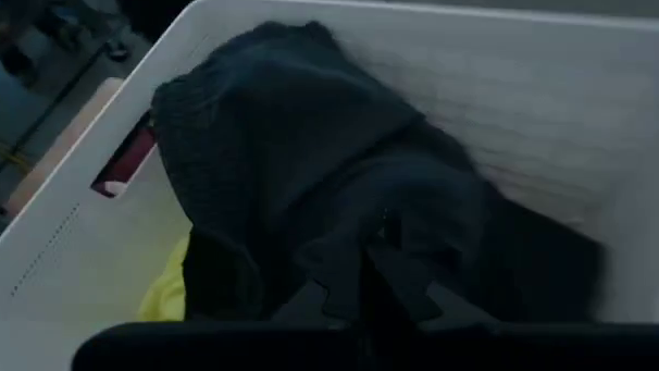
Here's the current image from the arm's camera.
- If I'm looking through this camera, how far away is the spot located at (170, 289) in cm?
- Roughly 28.9 cm
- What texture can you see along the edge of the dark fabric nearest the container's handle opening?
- It looks gathered and ribbed, like an elastic band.
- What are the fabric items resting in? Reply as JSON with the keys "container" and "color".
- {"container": "plastic basket or bin", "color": "white"}
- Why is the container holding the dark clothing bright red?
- The container isn't red; it is white or pale grey.
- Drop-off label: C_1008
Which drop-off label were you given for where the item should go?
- C_1008
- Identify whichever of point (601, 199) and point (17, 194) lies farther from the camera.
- Point (17, 194)
